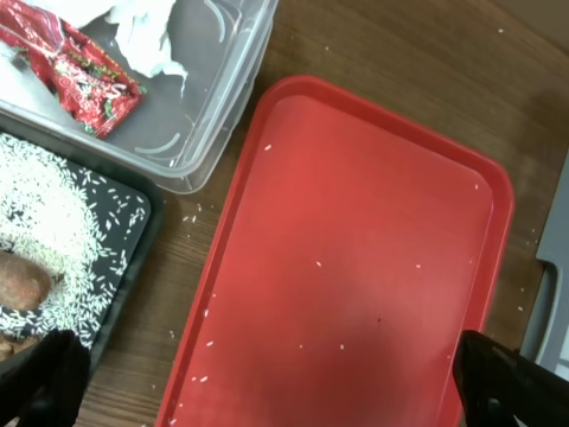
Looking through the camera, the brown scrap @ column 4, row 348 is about twenty-seven centimetres away.
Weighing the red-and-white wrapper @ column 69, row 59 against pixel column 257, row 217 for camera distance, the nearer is the red-and-white wrapper @ column 69, row 59.
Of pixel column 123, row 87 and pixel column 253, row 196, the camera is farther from pixel column 253, row 196.
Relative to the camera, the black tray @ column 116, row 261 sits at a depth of thirty-one centimetres.
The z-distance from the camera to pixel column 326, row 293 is thirty-six centimetres.
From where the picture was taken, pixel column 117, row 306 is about thirty centimetres away.
